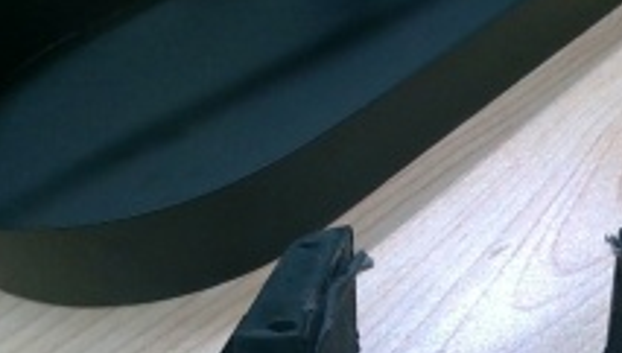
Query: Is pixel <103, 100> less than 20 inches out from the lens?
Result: Yes
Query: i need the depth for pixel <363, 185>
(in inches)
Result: 6.9
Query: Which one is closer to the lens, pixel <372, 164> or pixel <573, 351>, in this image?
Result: pixel <573, 351>
